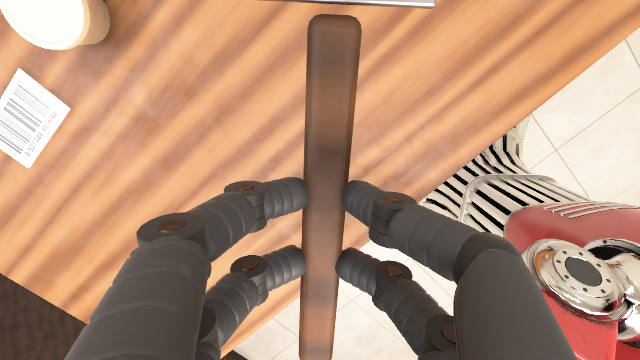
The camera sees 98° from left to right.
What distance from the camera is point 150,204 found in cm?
42.0

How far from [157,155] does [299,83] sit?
0.224 meters

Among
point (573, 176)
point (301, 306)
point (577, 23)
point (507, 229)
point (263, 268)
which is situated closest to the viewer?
point (263, 268)

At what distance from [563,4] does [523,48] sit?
0.193 feet

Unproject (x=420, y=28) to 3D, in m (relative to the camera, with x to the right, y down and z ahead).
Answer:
(0.122, -0.184, 0.338)

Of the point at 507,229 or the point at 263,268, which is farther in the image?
the point at 507,229

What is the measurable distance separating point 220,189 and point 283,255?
0.311 metres

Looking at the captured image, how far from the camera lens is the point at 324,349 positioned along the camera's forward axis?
15.5 cm

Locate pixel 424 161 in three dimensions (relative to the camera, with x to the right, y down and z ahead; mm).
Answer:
(149, -26, 397)

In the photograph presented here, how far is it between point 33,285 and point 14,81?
34.1 cm

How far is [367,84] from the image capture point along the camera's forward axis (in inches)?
14.19

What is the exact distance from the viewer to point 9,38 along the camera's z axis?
340mm

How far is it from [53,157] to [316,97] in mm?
473

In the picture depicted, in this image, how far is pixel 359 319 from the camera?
5.116 feet

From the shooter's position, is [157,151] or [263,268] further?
[157,151]

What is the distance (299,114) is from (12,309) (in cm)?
144.8

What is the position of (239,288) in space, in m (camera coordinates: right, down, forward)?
(-0.032, 0.042, 0.109)

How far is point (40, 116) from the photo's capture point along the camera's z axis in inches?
14.58

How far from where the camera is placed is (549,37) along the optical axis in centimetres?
34.2

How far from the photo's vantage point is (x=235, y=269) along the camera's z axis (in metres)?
0.119

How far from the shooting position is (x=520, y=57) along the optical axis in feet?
1.147

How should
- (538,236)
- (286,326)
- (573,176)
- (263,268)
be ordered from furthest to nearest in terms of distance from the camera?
(286,326) → (573,176) → (538,236) → (263,268)

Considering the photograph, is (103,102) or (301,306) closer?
(301,306)
